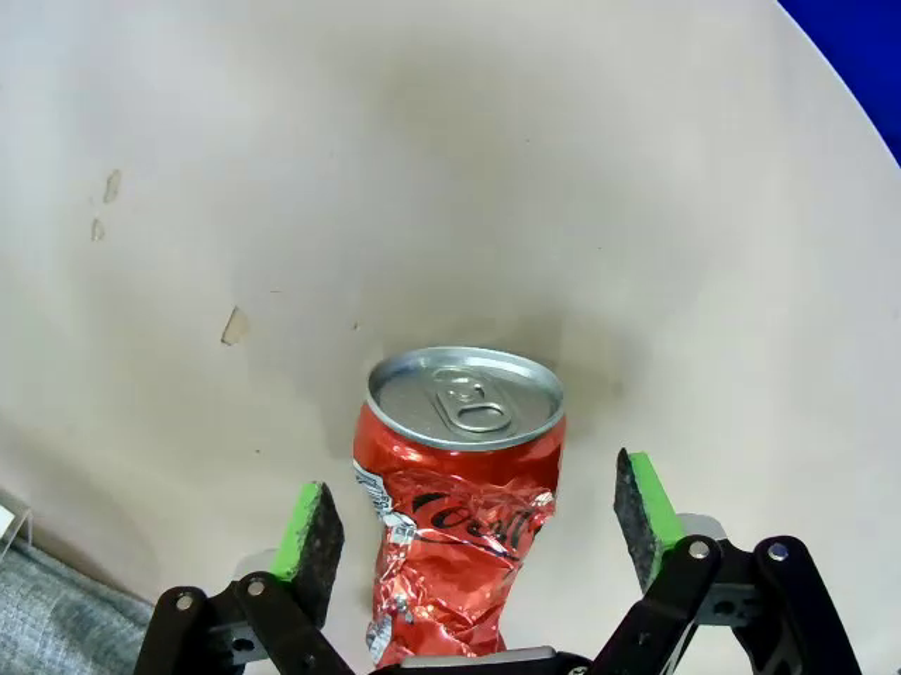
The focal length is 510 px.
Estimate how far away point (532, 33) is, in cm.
11.9
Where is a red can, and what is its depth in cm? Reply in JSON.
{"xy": [458, 506], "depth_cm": 11.8}
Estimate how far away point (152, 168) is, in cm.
12.1
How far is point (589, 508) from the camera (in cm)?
17.7
